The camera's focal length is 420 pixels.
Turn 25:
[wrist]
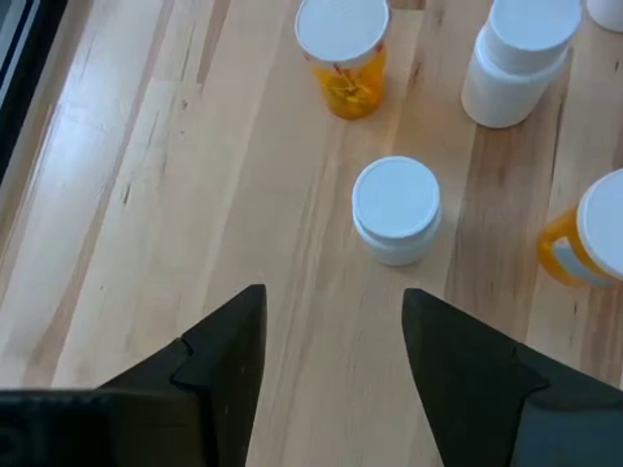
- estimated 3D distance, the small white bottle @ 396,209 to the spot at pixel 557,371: 11cm
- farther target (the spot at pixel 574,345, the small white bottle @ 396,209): the spot at pixel 574,345
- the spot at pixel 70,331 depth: 27cm
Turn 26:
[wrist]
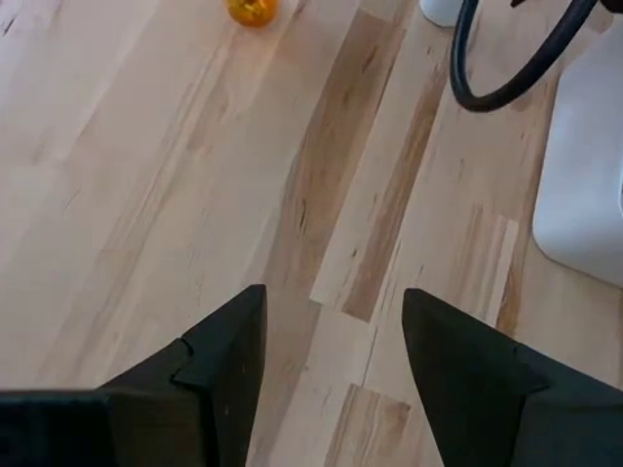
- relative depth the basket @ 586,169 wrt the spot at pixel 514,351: 21cm
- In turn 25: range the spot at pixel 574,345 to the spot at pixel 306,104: 20cm
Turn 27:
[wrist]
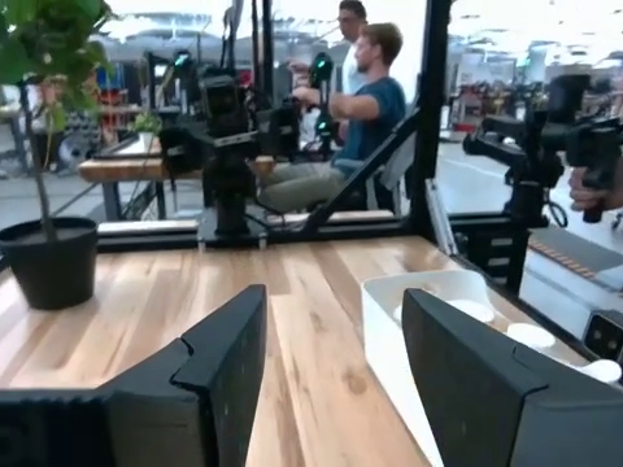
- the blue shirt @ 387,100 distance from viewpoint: 203cm
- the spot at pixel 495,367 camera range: 7cm
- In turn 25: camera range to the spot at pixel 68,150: 30cm
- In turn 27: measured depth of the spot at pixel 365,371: 42cm
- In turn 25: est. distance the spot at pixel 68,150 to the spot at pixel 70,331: 13cm
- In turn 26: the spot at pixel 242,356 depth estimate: 8cm
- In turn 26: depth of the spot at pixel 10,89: 27cm
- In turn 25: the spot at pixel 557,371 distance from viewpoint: 6cm
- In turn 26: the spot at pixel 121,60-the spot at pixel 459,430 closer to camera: the spot at pixel 459,430
